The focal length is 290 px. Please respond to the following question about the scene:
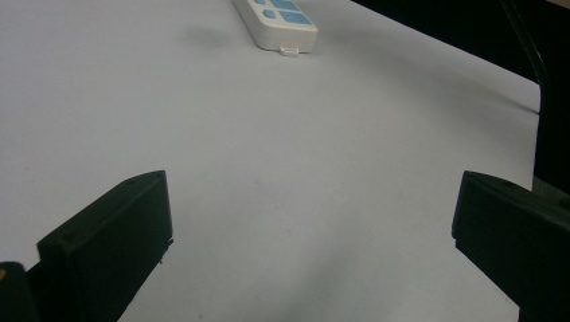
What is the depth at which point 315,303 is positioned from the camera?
145 millimetres

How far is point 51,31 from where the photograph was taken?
0.260 metres

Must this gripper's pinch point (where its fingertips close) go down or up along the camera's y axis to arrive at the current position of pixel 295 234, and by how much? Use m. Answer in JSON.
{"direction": "down", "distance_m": 0.035}

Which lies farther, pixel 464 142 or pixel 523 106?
pixel 523 106

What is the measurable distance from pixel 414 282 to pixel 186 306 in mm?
125

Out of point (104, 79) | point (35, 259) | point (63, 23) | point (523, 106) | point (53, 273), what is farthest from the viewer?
point (523, 106)

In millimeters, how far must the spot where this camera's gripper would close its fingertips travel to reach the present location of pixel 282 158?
101

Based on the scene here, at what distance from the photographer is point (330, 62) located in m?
0.349

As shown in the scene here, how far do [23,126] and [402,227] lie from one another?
0.250 meters

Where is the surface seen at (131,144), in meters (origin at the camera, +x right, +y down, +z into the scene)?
(-0.100, -0.011, 0.189)

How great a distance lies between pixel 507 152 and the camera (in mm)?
297

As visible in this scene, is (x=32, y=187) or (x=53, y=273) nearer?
(x=53, y=273)

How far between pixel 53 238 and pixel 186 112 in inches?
7.09

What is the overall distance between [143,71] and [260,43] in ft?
0.443

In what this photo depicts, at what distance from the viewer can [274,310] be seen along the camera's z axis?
0.139 metres

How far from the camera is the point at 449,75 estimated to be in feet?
1.341

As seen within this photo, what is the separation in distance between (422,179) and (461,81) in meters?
0.253

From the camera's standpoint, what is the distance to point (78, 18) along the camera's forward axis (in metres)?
0.287

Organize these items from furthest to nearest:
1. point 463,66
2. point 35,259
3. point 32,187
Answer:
1. point 463,66
2. point 32,187
3. point 35,259

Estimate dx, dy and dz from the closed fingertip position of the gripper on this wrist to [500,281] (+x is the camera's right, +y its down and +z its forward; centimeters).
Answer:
(4.4, 2.3, -4.1)

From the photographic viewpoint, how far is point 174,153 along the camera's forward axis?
193mm

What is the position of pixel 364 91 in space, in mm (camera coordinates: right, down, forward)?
(87, -76, 317)

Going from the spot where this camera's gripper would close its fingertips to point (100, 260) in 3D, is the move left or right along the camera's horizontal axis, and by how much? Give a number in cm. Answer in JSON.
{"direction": "left", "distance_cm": 4.8}

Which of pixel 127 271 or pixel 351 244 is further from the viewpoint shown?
pixel 351 244

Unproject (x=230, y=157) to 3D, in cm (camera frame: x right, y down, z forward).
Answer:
(-3.8, -0.3, 20.2)

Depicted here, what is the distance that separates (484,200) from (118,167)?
182 mm

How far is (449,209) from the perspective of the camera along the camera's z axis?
21.6 cm
